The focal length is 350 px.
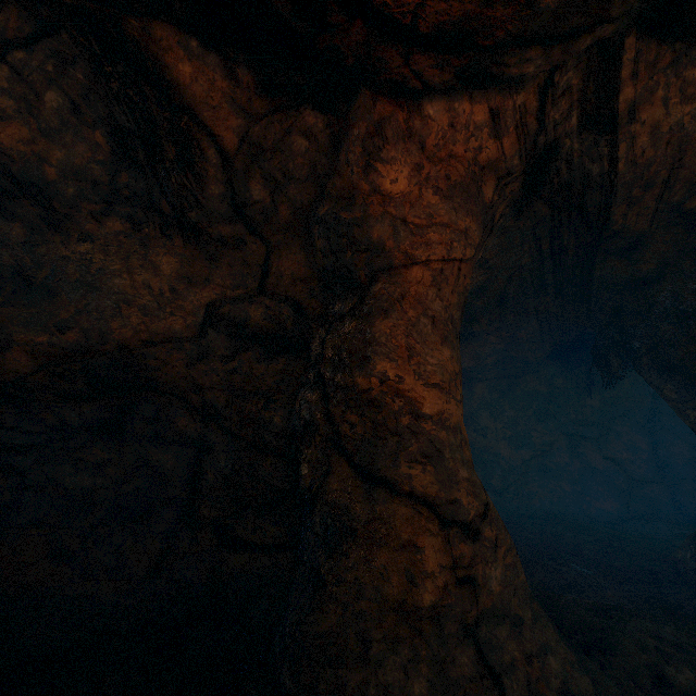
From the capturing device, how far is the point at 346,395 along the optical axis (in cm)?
318

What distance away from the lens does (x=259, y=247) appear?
3982 mm

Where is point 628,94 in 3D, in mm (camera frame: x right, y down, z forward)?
(2601, -2359, 3232)

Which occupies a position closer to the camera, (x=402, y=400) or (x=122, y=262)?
(x=402, y=400)

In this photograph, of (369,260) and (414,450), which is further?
(369,260)

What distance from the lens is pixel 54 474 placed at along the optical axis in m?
3.26

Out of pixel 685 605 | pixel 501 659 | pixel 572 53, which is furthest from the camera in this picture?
pixel 685 605

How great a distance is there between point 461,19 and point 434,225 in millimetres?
1448

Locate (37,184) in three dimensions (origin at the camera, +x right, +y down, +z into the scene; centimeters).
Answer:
(-311, -164, 348)

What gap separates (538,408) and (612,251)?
23.7 feet

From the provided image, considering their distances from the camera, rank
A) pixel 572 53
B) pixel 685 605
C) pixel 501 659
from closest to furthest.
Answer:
pixel 501 659 < pixel 572 53 < pixel 685 605

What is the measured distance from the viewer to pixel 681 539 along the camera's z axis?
8.14 m

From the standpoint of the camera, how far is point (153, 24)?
3.00 metres

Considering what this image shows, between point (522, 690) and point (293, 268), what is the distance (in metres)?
4.10

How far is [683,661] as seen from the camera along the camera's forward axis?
2904 millimetres

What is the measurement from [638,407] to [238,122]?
1383 centimetres

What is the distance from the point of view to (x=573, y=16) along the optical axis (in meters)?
2.46

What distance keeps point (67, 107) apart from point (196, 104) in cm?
120

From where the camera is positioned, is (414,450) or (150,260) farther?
(150,260)

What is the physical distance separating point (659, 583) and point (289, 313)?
6.73 m

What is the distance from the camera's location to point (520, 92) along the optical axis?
309cm

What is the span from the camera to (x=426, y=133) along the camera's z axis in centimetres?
327

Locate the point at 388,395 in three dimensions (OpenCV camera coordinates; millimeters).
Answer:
(349, 405, 2980)
